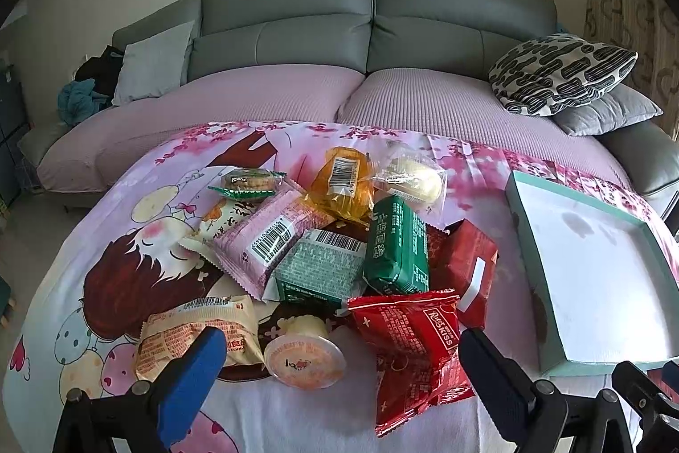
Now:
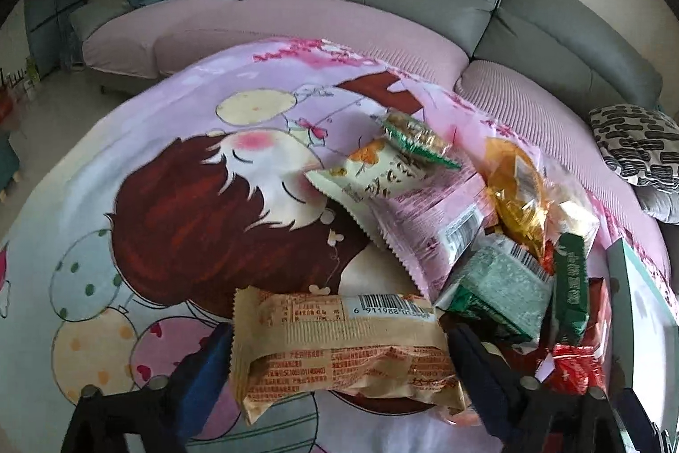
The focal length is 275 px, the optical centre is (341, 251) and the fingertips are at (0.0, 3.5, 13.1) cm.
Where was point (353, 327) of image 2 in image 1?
[176, 319]
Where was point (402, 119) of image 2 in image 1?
[228, 178]
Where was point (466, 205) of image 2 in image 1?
[271, 220]
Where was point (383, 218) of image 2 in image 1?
[218, 252]
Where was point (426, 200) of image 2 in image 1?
[236, 230]
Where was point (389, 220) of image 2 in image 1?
[220, 252]
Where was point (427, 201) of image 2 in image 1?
[236, 230]
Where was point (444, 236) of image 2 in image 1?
[251, 248]
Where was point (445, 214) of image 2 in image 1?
[250, 233]
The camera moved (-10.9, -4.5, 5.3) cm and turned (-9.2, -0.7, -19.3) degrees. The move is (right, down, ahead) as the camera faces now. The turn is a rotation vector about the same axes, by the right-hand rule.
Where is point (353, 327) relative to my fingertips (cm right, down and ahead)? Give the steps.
Same point in image 1: (176, 319)
Lens distortion: too large to triangulate
Depth ≈ 9.6 cm
Right of the camera = (x − centre x) × depth ÷ focal length = (353 − 341) × 9.6 ÷ 275 = 0.4 cm
Down from the camera = (y − centre y) × depth ÷ focal length = (327 − 251) × 9.6 ÷ 275 = 2.7 cm
From the fingertips = (right, down, depth) − fingertips = (0.4, 2.7, 9.6) − (0.0, 3.5, 13.1) = (0.4, -0.8, -3.5) cm
Is that point where the fingertips would close? maybe
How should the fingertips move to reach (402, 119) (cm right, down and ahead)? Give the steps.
Same point in image 1: (228, 178)
Lens distortion: too large to triangulate
Depth ≈ 17.1 cm
Right of the camera ≈ 4.3 cm
Down from the camera ≈ -9.1 cm
From the fingertips = (right, down, depth) − fingertips = (4.3, -9.1, 17.1) − (0.0, 3.5, 13.1) = (4.3, -12.6, 4.0) cm
Is that point where the fingertips would close? no
